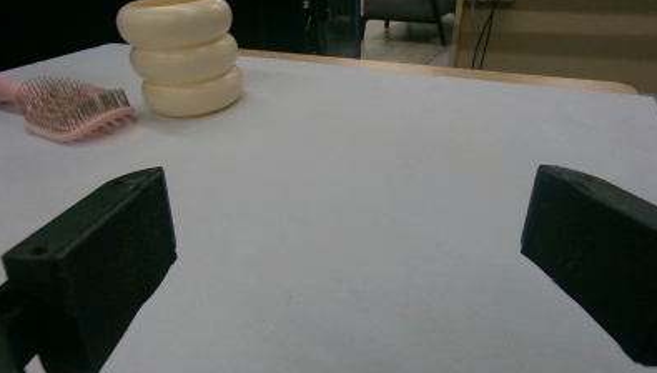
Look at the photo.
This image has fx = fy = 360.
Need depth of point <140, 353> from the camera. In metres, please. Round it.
0.15 metres

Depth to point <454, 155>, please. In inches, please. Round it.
11 inches

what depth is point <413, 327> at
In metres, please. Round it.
0.15 metres

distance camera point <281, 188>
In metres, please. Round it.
0.24 metres

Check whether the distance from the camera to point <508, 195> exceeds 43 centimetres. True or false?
False

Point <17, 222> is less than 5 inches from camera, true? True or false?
False

